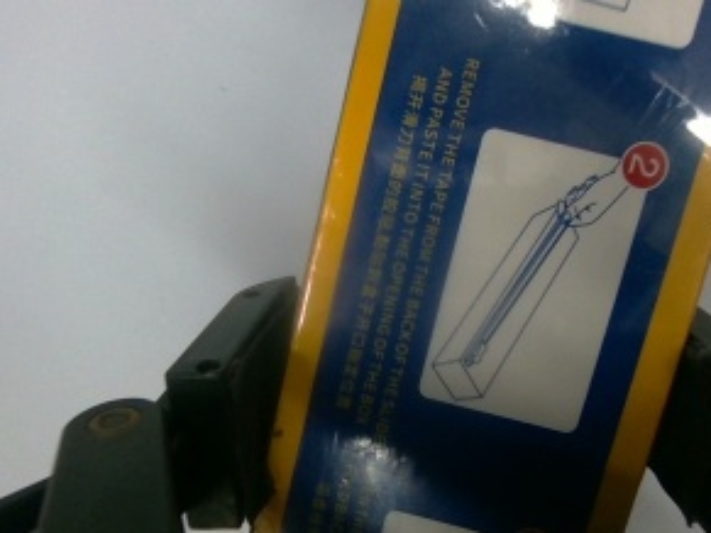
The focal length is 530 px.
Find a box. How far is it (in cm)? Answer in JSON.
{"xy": [546, 123], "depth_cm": 7.1}
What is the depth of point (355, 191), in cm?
7.4
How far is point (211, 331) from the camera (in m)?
0.080
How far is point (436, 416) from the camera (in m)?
0.077
